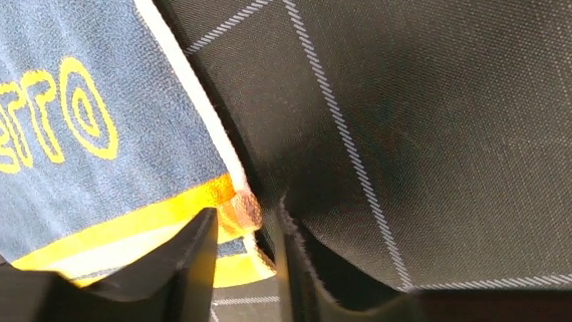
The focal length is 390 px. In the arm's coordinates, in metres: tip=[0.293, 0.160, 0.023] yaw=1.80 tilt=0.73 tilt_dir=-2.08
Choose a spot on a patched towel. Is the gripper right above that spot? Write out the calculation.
Patched towel: pixel (77, 134)
Spot straight below the gripper: (250, 217)
Offset right in the picture ≈ -0.097 m
Offset up in the picture ≈ 0.016 m
Picture right, in the arm's axes = (cos(yaw), sin(yaw)) = (cos(1.80), sin(1.80)) = (-0.227, 0.974)
Picture up, in the arm's axes = (-sin(yaw), cos(yaw)) = (-0.974, -0.227)
Move = offset right × picture right + offset up × picture up = -0.097 × (-0.227, 0.974) + 0.016 × (-0.974, -0.227) = (0.006, -0.098) m
Target = tip + move = (0.293, 0.160) + (0.006, -0.098) = (0.299, 0.062) m
Distance to move = √(0.006² + (-0.098)²) = 0.098 m
Lined up (within 0.02 m)? 0.098 ≥ 0.02, so no
